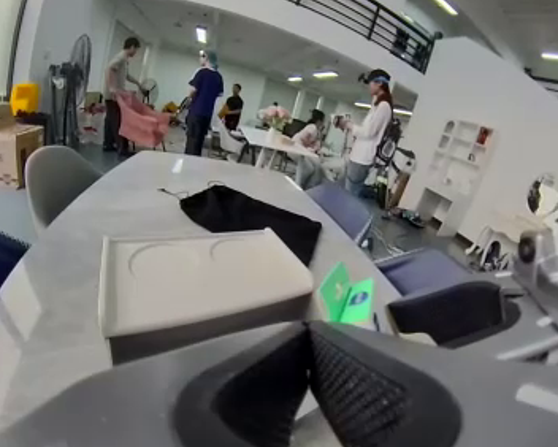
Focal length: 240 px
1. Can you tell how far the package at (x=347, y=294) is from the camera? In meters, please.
0.16 m.
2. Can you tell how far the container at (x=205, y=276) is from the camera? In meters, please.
0.28 m.
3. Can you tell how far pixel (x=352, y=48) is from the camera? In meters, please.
3.30 m.
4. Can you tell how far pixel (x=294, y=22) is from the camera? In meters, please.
2.93 m.
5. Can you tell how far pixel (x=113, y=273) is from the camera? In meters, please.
0.23 m.
